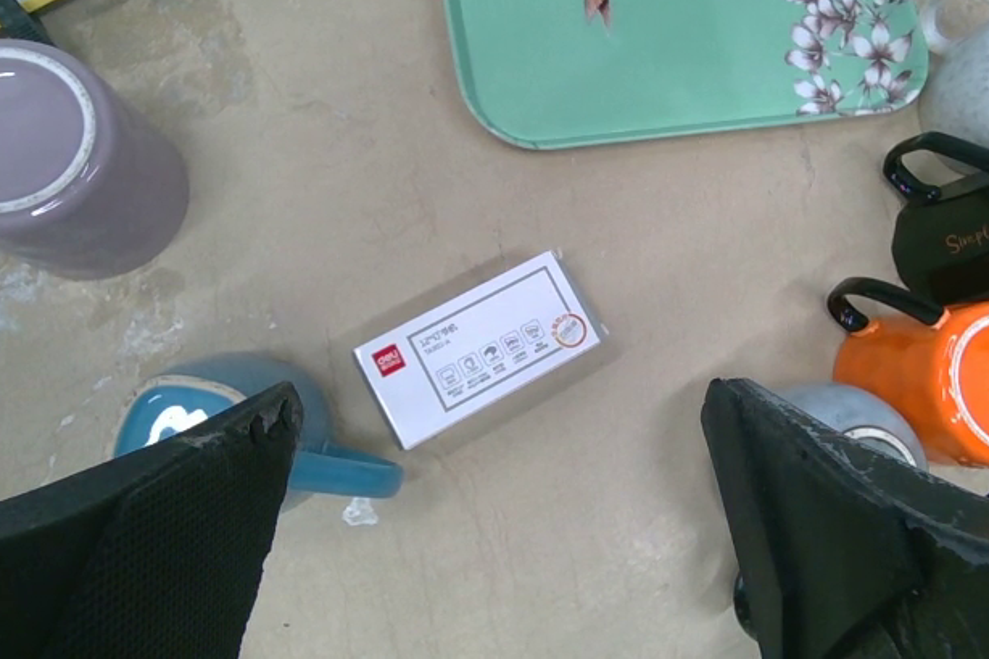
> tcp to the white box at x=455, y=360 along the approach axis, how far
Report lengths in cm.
11.8 centimetres
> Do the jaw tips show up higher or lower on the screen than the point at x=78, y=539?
higher
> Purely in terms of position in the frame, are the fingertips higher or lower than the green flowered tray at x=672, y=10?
lower
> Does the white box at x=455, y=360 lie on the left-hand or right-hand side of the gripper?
left
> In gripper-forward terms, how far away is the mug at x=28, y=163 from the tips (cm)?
13.6 centimetres
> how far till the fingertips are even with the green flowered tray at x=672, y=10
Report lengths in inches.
13.2 inches
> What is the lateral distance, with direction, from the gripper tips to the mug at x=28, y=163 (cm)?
20.1 centimetres left
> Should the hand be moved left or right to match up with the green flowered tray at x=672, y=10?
right
